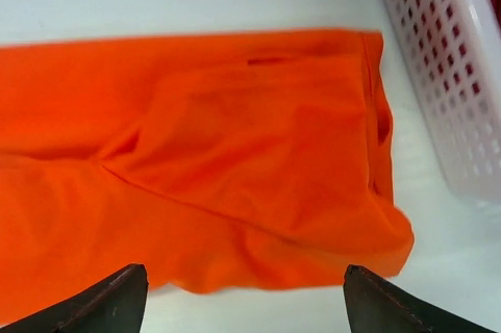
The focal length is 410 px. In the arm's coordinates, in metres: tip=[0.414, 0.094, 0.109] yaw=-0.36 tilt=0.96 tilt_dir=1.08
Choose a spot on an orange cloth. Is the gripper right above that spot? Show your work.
Orange cloth: at (218, 161)
Where the gripper would land: (219, 268)
Offset right in the image ~ -0.001 m
Offset up in the image ~ 0.057 m
Image right, in the arm's axes = (cos(yaw), sin(yaw)) = (cos(-0.36), sin(-0.36)) = (0.936, -0.352)
Image up, in the arm's axes = (-sin(yaw), cos(yaw)) = (0.352, 0.936)
Move = offset right * image right + offset up * image up = -0.001 * (0.936, -0.352) + 0.057 * (0.352, 0.936) = (0.019, 0.054) m
Goal = tip + move = (0.414, 0.094) + (0.019, 0.054) = (0.433, 0.148) m
Distance to move = sqrt(0.019**2 + 0.054**2) = 0.057 m
Lined up (within 0.02 m)? 0.057 >= 0.02, so no
